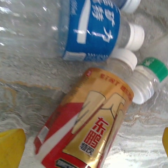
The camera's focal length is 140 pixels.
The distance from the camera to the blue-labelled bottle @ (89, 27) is 0.113 m.
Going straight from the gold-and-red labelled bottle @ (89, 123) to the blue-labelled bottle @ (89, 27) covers 0.077 m.
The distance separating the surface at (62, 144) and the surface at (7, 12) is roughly 0.148 m.
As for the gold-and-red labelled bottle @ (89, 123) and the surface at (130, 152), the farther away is the surface at (130, 152).
